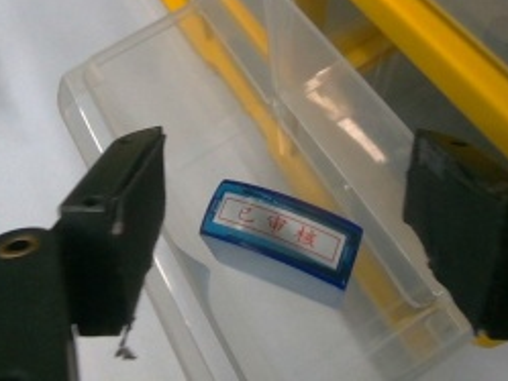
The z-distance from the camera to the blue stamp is 12.7 centimetres.
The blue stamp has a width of 1.9 centimetres.
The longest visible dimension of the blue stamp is 4.5 centimetres.
